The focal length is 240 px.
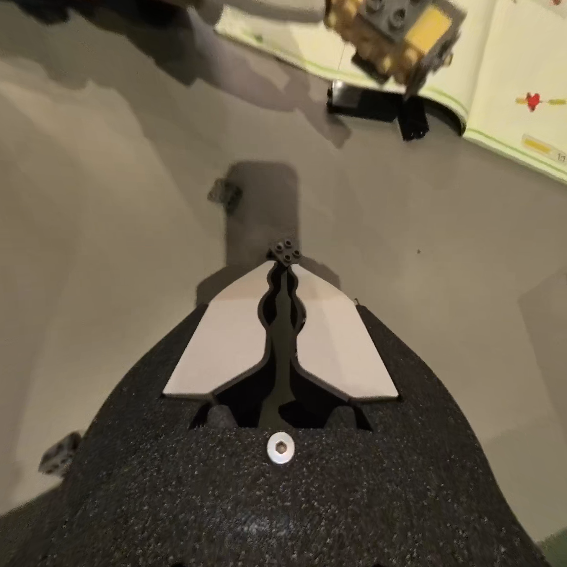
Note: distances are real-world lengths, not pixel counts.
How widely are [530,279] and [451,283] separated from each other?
72 millimetres

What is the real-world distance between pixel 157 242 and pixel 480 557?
0.170 metres

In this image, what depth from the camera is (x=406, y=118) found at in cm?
16.8

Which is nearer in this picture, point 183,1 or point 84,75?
point 183,1

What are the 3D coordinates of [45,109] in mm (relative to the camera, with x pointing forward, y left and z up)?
(139, 139, 102)

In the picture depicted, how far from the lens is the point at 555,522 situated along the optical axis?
190 millimetres

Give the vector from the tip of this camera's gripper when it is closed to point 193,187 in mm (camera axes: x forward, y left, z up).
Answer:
(9, 58, 52)

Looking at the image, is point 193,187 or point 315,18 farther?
point 193,187

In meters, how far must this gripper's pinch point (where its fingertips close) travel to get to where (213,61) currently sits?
0.144

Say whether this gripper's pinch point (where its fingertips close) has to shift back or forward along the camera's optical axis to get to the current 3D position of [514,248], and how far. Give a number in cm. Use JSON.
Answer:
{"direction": "forward", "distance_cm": 4.6}

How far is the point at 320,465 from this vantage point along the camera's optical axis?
0.047 metres

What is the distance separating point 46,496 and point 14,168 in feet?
0.614

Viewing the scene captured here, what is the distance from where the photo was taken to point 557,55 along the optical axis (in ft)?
0.644

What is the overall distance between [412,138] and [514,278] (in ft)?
0.446

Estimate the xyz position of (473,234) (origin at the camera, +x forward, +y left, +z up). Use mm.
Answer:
(183, -147, 37)

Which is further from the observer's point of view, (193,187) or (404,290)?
(404,290)

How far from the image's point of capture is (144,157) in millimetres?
147

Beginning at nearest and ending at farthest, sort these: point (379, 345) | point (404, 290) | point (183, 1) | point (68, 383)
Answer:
point (379, 345) → point (183, 1) → point (68, 383) → point (404, 290)

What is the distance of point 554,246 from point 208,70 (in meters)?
0.295

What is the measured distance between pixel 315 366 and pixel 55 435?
0.167 m

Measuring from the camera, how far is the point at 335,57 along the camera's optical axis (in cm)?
16.6

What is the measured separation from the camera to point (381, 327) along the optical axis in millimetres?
86

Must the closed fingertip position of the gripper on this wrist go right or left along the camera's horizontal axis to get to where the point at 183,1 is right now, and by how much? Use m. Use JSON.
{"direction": "left", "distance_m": 0.043}

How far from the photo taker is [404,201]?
0.175 metres

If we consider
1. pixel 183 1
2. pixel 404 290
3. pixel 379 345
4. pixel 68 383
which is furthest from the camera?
pixel 404 290

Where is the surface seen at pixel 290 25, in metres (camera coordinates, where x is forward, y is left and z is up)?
(0.163, -0.005, 0.176)

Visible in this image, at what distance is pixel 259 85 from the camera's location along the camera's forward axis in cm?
16.0
